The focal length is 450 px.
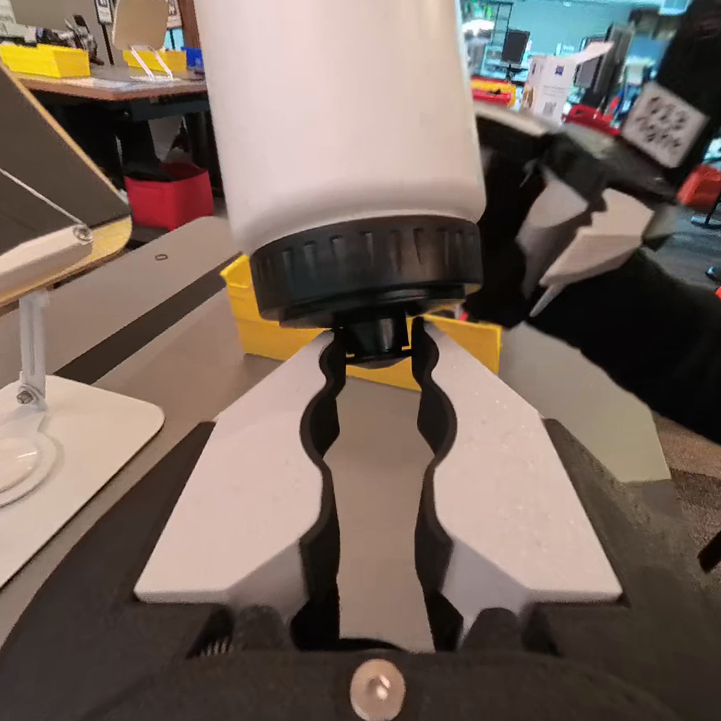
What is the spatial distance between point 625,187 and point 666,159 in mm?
48

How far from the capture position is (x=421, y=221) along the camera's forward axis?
0.10 meters

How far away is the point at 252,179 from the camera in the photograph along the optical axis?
10.8 centimetres

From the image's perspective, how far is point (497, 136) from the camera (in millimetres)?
241

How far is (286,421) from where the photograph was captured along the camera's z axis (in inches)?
3.70

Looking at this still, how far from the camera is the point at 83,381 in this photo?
1.561ft

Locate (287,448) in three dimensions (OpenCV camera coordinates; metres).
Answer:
(-0.014, 0.017, 0.087)

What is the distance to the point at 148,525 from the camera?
73 millimetres

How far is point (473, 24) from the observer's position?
319.5 centimetres

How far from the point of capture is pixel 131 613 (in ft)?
0.20

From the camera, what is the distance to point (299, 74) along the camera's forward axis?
0.10m

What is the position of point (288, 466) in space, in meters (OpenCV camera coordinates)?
(-0.013, 0.020, 0.083)

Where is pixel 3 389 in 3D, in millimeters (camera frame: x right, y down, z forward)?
(-341, 29, 450)

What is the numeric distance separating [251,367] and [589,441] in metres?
0.37
